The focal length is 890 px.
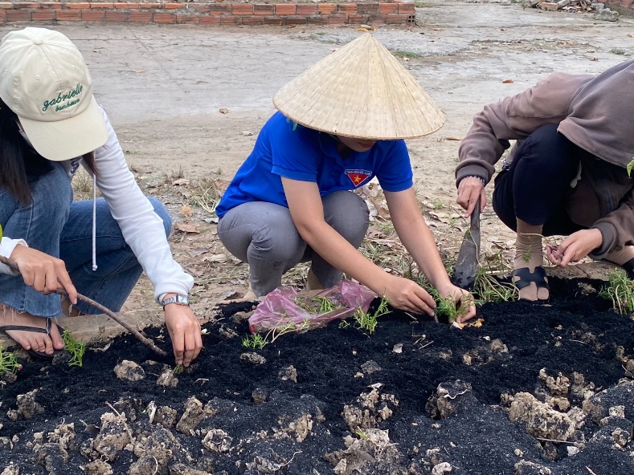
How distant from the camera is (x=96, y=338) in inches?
100

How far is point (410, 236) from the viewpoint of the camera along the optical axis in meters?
2.71

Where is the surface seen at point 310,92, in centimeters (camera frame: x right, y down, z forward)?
(-2, -40, 243)

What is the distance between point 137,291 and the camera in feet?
10.6

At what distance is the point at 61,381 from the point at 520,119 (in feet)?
5.39

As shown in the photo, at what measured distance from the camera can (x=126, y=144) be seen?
4718 millimetres

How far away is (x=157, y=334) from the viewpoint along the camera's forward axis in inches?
100.0

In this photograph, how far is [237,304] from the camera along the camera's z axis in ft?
9.13

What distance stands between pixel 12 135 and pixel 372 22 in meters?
7.05

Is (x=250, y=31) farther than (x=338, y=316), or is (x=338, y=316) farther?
(x=250, y=31)

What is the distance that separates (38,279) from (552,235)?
81.8 inches

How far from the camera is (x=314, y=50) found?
7.50m

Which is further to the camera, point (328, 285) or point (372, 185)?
point (372, 185)

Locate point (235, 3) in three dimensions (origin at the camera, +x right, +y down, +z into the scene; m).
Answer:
(-0.83, -2.36, 8.86)

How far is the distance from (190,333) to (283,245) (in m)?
0.52

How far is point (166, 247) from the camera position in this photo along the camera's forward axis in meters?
2.46

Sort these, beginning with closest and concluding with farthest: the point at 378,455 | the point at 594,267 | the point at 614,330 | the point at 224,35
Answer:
the point at 378,455 < the point at 614,330 < the point at 594,267 < the point at 224,35

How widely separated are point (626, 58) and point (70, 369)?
21.9ft

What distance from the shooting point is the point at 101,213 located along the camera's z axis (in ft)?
8.79

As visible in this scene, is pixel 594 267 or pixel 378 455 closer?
pixel 378 455

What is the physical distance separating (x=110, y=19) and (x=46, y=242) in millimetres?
6443

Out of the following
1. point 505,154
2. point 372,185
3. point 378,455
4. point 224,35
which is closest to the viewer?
point 378,455

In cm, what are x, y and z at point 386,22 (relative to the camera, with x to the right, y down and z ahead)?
(71, -218, 891)
